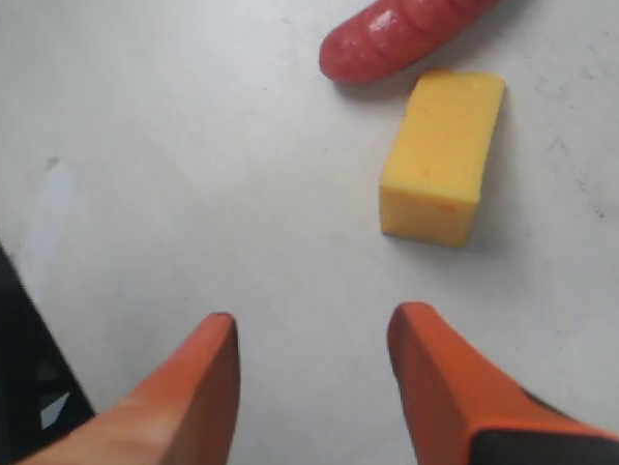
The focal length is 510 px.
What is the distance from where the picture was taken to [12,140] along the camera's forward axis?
26.8cm

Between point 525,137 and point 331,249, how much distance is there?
3.58 inches

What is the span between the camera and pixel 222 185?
0.24 meters

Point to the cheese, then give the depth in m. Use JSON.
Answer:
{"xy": [441, 153], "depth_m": 0.172}

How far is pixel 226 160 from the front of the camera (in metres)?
0.24

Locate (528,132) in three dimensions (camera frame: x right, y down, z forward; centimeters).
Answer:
(8.7, -4.0, 20.2)

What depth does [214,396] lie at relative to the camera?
98 mm

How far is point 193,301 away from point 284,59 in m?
0.12

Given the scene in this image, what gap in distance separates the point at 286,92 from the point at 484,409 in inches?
7.14

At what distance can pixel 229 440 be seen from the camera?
0.359 ft

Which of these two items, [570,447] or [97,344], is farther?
[97,344]

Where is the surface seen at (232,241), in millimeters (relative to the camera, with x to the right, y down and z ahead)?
(-35, 4, 234)

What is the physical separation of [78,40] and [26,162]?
68mm

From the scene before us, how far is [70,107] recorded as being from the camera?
26.0 centimetres

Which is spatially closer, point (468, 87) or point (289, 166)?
point (468, 87)

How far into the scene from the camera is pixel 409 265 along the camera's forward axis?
0.21 metres

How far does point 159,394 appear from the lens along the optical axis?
0.08 meters

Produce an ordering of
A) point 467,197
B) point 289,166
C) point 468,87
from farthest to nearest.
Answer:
point 289,166 → point 468,87 → point 467,197
